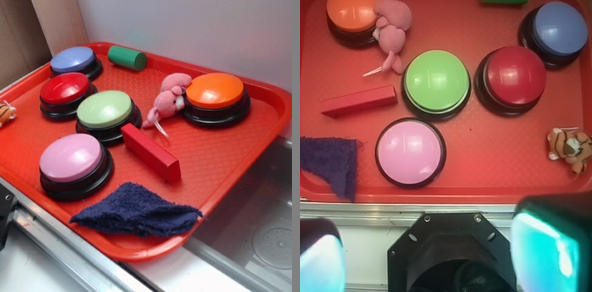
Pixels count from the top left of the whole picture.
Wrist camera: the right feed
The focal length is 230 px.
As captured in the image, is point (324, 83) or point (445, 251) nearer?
point (445, 251)

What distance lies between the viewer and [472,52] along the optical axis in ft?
0.983

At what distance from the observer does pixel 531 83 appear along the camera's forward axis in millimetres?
272

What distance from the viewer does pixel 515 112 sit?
0.289 meters

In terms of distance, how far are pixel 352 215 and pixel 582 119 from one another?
321 millimetres

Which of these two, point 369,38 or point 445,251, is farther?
point 369,38

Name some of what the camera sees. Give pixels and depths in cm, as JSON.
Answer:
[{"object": "rag", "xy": [321, 158], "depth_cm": 25.5}]

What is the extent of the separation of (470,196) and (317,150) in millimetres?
190

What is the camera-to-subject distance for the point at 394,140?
9.84 inches

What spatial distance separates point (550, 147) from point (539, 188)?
5.4 cm

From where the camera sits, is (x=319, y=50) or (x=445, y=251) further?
(x=319, y=50)

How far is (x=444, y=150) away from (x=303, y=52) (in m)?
0.227

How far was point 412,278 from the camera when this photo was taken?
8.21 inches

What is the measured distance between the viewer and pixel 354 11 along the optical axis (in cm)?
25.1

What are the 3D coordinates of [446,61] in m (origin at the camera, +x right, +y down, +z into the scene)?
(0.001, -0.097, 0.260)

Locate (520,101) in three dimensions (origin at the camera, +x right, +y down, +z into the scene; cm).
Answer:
(8.8, -5.2, 27.5)

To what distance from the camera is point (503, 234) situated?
0.902 ft

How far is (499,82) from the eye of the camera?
10.62 inches
